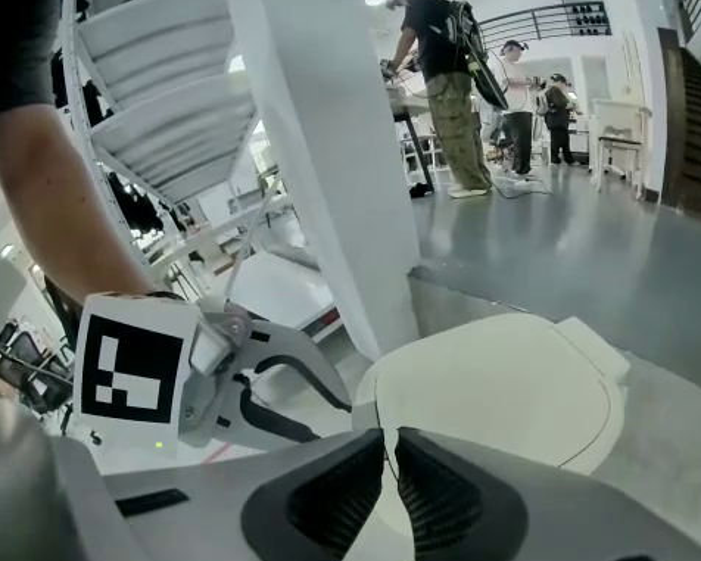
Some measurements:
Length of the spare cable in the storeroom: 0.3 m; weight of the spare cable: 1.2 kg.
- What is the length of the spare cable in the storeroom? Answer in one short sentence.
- The spare cable is 0.3 m long.
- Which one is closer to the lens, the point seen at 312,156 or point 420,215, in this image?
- the point seen at 312,156
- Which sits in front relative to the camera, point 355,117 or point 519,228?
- point 355,117
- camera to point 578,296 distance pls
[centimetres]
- Maybe 36.5 cm.
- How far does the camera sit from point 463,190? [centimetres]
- Close to 147.4 cm.
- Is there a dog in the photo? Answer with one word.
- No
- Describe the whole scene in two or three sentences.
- This is a wide-angle indoor view of a bright workspace with a shiny grey floor, white shelving and a thick white column. In the foreground are two grippers, one carrying a black-and-white square marker, beside a pale rounded object. Several people stand at the back, one wearing a backpack and camouflage trousers.
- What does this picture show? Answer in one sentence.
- A gripper with dark ribbed fingertips is held near a pale, rounded lid-like object, with another gripper to the left and people standing in the background.
